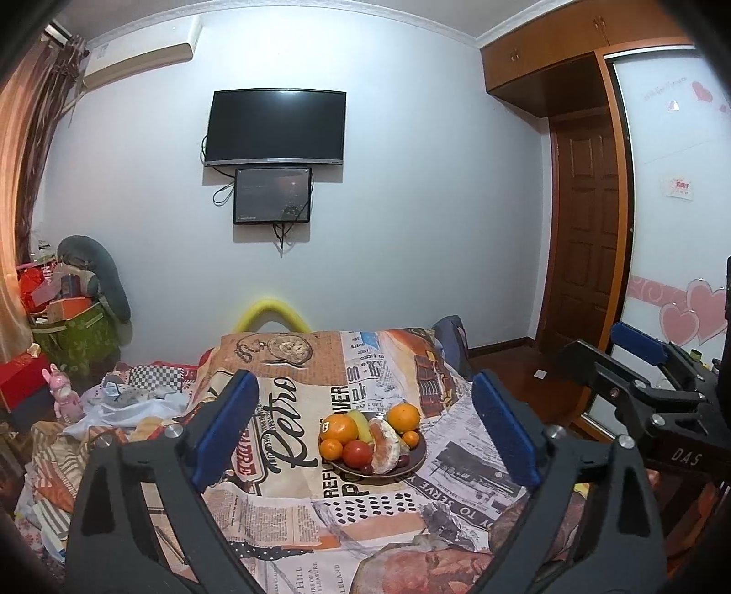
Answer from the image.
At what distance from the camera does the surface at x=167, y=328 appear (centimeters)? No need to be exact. I'd say 130cm.
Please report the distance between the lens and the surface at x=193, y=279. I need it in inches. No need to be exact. I'd say 51in.
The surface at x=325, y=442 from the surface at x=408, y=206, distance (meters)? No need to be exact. ~1.44m
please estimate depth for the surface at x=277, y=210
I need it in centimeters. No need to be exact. 130cm.
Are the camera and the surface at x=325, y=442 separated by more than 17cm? Yes.
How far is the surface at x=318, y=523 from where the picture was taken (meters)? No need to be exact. About 0.29m.
